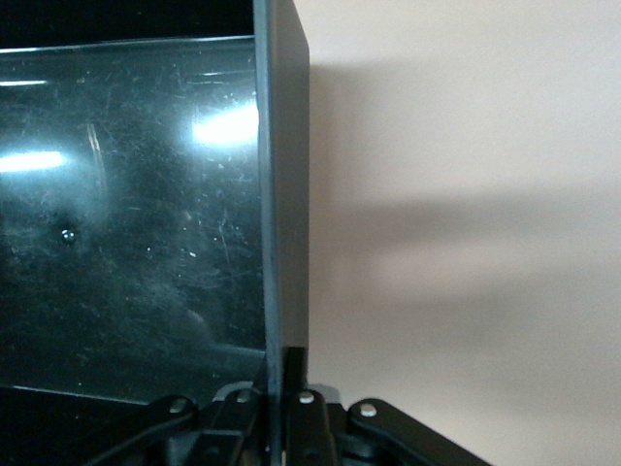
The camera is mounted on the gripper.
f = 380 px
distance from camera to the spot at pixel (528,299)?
Estimated at 25.3 cm.

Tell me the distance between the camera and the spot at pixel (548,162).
23.6 cm from the camera.

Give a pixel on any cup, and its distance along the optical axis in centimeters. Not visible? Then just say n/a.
n/a

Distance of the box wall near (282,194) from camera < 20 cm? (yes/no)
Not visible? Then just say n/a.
yes

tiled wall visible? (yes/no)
no

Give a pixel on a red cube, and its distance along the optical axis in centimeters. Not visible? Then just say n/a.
n/a

